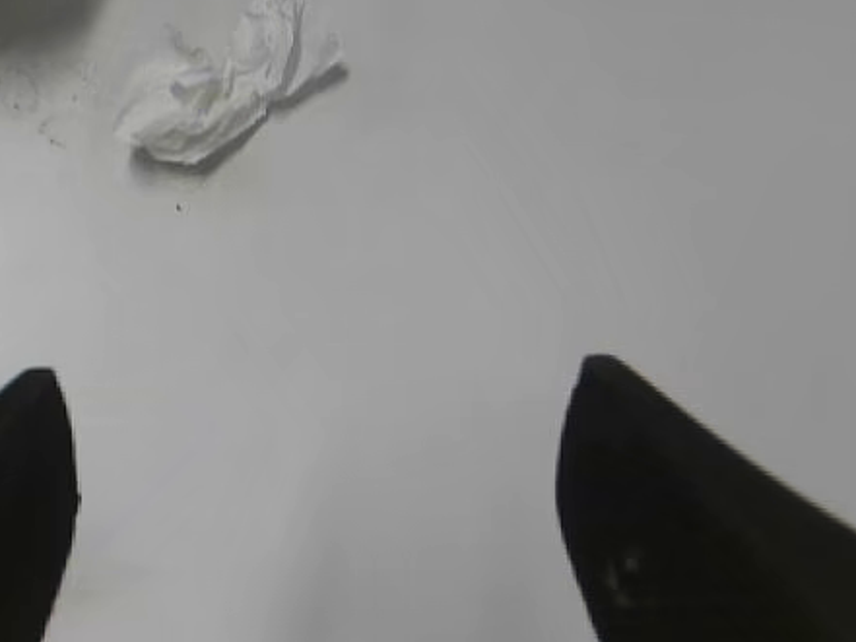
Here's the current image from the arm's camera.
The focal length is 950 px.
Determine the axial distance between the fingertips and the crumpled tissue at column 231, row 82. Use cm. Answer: 28.0 centimetres.
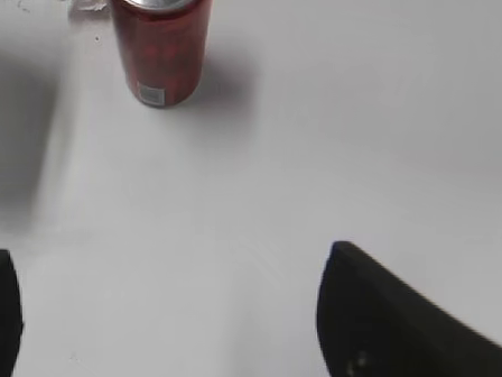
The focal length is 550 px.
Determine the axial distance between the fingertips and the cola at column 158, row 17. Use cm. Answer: 17.0 centimetres.
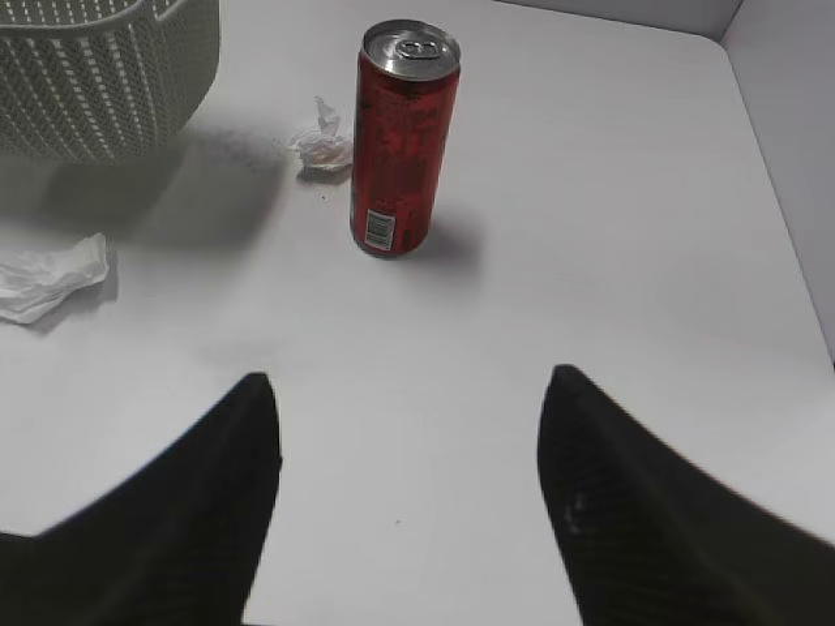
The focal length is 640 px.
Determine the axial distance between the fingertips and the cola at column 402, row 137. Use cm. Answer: 26.2 centimetres.
